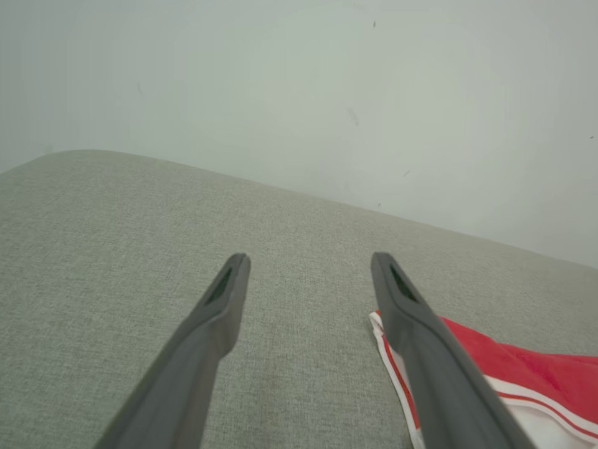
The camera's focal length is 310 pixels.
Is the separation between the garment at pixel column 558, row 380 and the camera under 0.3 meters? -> yes
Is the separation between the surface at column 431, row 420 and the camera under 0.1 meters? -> yes
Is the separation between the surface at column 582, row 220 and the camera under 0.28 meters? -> no
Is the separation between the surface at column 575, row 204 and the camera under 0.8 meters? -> yes
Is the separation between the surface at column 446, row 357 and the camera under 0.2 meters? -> yes
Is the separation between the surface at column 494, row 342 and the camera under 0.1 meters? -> no
